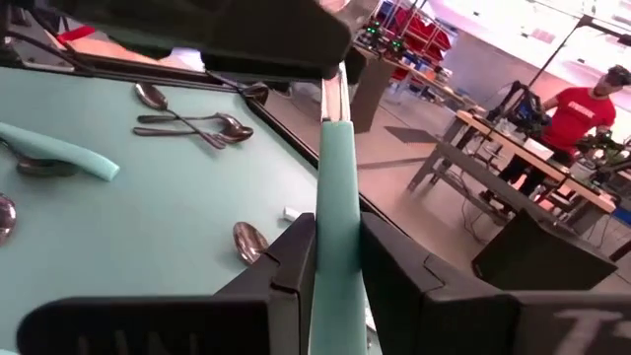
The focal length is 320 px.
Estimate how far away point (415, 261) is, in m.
0.072
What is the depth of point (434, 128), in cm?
538.4
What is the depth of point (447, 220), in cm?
288.9
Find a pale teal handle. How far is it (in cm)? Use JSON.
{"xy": [338, 321], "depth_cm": 9.1}
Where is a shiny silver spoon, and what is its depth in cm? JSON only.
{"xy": [250, 242], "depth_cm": 31.3}
